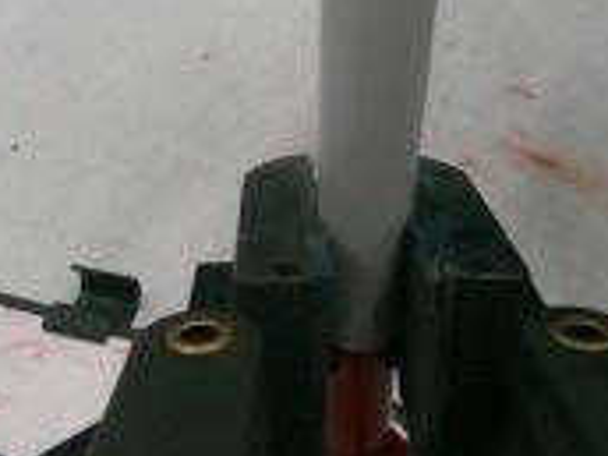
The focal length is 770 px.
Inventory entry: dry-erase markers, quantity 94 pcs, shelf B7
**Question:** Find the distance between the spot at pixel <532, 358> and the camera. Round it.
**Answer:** 7 centimetres

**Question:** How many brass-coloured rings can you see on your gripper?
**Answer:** I can see two brass-coloured rings.

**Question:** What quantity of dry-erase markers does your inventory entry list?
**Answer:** 94 pcs

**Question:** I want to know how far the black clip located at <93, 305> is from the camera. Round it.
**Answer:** 28 centimetres

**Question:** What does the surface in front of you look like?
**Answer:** It is a white surface with some red smudges on it.

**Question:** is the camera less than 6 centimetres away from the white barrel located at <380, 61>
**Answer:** no

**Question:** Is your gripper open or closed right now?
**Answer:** Closed around an object

